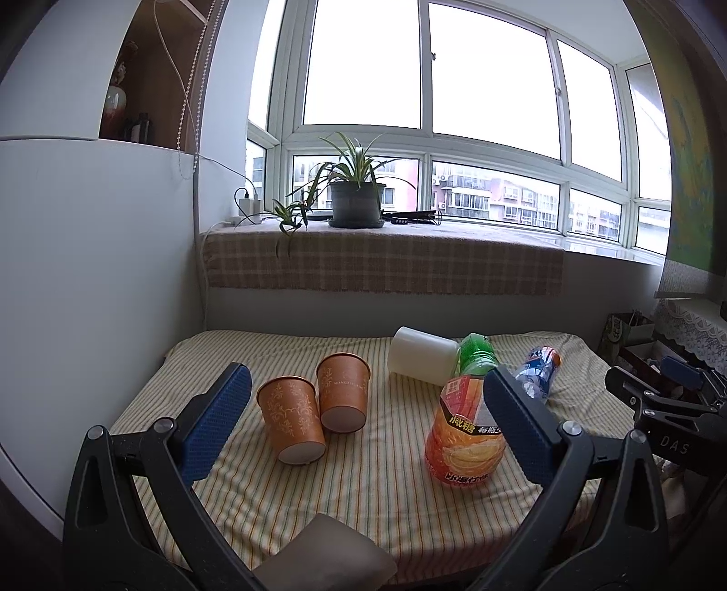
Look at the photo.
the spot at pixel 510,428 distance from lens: 7.7cm.
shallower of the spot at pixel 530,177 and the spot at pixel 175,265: The spot at pixel 175,265.
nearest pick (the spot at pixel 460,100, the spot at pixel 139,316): The spot at pixel 139,316.
